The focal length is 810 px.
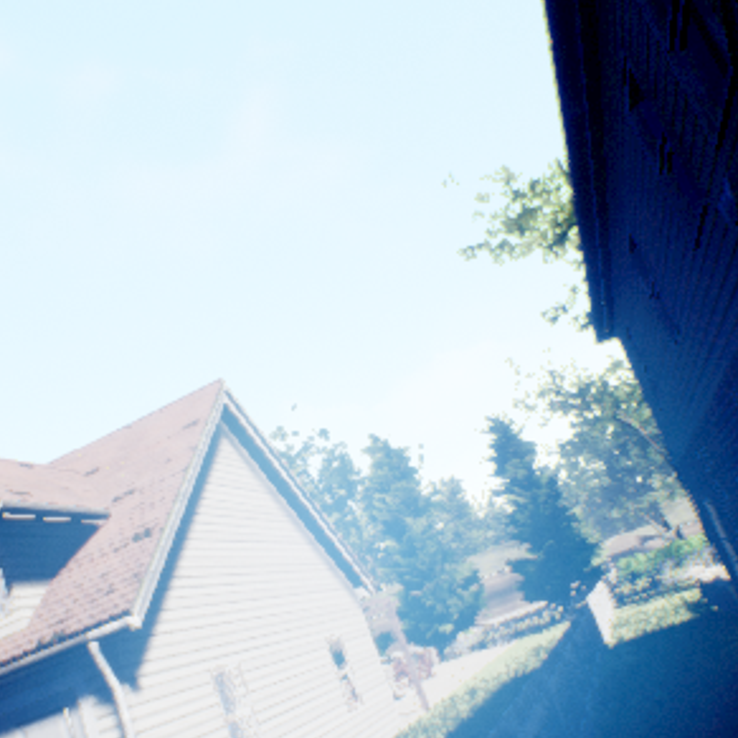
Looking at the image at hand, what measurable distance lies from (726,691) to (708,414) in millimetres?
3557

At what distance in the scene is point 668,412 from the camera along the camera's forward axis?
50.2 ft

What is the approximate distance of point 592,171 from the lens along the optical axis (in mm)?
11148

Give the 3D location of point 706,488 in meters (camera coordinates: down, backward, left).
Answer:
(2.19, -14.48, -5.84)

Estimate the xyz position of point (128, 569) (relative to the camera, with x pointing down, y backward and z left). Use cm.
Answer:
(275, -1054, 329)

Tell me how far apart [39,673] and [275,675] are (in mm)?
4566

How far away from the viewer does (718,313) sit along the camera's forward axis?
822cm

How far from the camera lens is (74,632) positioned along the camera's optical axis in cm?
971

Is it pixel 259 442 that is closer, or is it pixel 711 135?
pixel 711 135

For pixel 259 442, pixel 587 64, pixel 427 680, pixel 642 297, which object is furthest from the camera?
pixel 427 680

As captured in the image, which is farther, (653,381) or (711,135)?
(653,381)

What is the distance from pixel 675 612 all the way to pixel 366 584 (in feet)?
36.6

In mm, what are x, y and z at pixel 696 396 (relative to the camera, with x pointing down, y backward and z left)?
(476, -11549, -4450)

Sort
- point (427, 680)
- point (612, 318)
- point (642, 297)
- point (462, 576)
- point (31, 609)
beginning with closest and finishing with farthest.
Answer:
point (31, 609) → point (642, 297) → point (612, 318) → point (427, 680) → point (462, 576)

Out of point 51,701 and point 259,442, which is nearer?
point 51,701

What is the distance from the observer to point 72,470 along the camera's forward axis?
14918 millimetres

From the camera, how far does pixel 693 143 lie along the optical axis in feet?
22.2

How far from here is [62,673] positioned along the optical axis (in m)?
9.92

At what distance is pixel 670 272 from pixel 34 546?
30.4 feet

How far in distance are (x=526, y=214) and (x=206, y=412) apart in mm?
26204

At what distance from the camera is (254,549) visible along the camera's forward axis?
1500cm

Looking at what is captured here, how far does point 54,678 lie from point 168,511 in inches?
110

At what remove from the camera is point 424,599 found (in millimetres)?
44282
